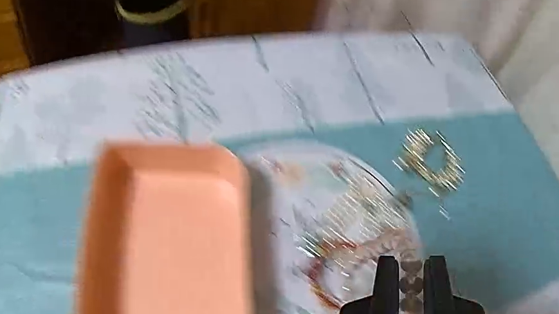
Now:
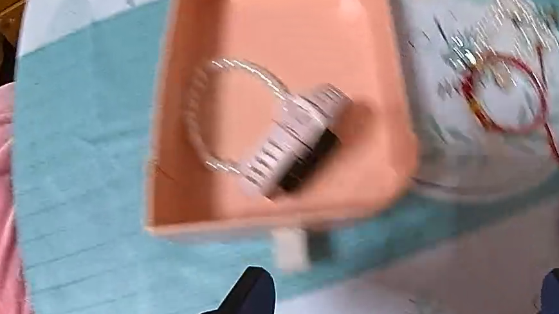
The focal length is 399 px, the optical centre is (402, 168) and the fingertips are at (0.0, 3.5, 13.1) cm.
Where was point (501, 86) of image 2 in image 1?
[343, 270]
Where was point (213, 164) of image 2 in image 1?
out of view
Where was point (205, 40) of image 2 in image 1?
[116, 209]
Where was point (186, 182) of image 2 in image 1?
out of view
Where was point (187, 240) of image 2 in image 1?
out of view
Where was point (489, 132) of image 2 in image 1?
[329, 309]
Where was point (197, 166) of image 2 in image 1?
out of view
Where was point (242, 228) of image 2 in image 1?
out of view
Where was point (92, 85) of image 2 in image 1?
[31, 225]
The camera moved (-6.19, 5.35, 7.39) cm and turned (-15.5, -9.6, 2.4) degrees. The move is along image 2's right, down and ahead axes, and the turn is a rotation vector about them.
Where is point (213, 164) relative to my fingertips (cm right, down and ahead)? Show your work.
Same point in image 1: out of view, so can't triangulate
Estimated depth ≈ 21.1 cm
Right of the camera ≈ -10.9 cm
Down from the camera ≈ -0.2 cm
Offset = (right, down, depth) - fingertips = (-10.9, -0.2, 21.1) - (0.0, 3.5, 13.1) = (-10.9, -3.7, 8.0) cm
Between the fingers? no
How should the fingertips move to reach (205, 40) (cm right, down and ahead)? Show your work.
Same point in image 1: (116, 209)
Lens distortion: too large to triangulate
Estimated depth ≈ 22.9 cm
Right of the camera ≈ -13.0 cm
Down from the camera ≈ -8.4 cm
Offset = (right, down, depth) - fingertips = (-13.0, -8.4, 22.9) - (0.0, 3.5, 13.1) = (-13.0, -11.9, 9.8) cm
Between the fingers? no
